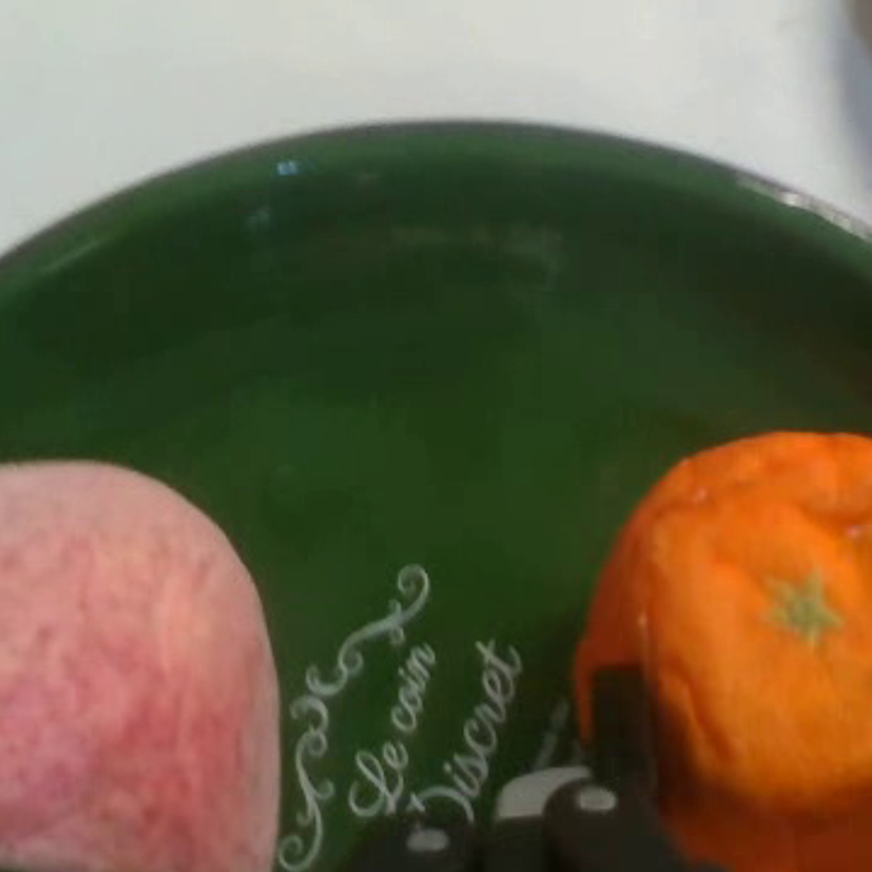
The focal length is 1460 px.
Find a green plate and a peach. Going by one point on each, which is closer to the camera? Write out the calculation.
Green plate: pixel (414, 350), depth: about 26.1 cm
Peach: pixel (20, 674), depth: about 17.6 cm
Comparison: 17.6 < 26.1
Answer: peach
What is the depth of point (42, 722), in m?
0.17
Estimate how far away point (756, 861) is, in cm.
17.7
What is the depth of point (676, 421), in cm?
25.9
